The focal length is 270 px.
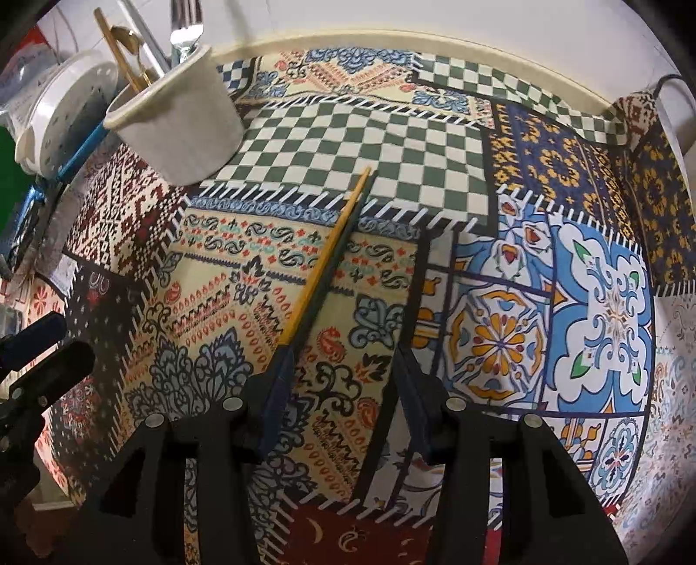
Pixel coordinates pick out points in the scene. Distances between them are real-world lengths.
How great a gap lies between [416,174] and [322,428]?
0.513 feet

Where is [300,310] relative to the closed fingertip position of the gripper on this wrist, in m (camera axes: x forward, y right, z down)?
(0.008, -0.022, -0.024)

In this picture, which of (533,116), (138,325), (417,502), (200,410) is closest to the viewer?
(417,502)

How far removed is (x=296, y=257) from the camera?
0.485 feet

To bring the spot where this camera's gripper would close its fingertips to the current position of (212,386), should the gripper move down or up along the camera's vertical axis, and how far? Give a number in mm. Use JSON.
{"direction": "down", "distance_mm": 19}

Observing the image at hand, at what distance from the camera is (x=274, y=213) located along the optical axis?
15.8 centimetres

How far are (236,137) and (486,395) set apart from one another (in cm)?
24.2

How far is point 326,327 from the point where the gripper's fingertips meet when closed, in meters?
0.019

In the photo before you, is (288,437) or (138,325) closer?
(288,437)

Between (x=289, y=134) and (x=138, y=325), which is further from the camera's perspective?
(x=289, y=134)

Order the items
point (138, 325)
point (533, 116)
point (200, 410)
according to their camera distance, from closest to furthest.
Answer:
point (200, 410)
point (138, 325)
point (533, 116)

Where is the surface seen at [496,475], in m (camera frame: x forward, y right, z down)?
(0.096, 0.081, 0.098)

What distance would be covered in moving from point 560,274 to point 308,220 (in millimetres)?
159

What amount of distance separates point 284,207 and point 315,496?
6.57 inches

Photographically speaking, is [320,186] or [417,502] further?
[320,186]

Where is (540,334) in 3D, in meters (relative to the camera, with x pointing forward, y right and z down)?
(0.116, 0.109, 0.026)

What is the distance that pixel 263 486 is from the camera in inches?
4.30

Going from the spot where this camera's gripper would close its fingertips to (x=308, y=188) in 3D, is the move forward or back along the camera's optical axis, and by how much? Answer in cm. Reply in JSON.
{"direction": "forward", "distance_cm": 3.2}

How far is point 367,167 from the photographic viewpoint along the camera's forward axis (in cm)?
16.2

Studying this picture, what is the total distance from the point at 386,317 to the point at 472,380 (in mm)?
55

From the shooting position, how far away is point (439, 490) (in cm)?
10.0

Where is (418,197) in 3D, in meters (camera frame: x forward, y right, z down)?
(0.151, 0.046, -0.054)

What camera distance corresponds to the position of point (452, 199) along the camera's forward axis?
5.80 inches

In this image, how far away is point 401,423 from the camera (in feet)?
0.376

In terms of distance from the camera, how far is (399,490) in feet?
0.336

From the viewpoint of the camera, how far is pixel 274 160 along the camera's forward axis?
0.574 feet

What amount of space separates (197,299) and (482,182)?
0.196m
